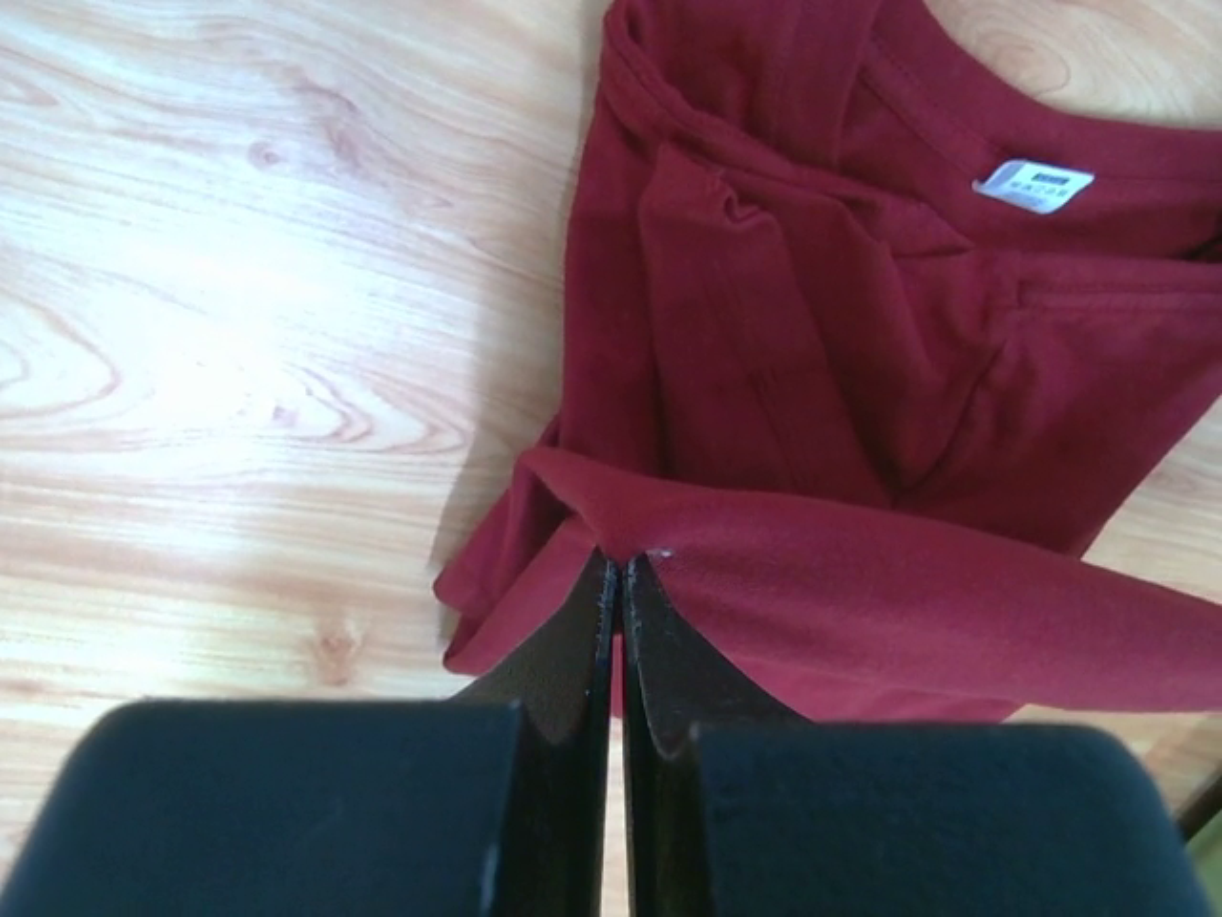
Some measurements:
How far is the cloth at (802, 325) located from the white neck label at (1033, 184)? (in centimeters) Somewhere around 8.3 centimeters.
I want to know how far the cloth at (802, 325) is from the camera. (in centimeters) Somewhere near 26.0 centimeters.
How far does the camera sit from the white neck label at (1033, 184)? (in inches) Estimated at 9.2 inches.
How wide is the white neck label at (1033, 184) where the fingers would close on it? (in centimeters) 1.6 centimeters
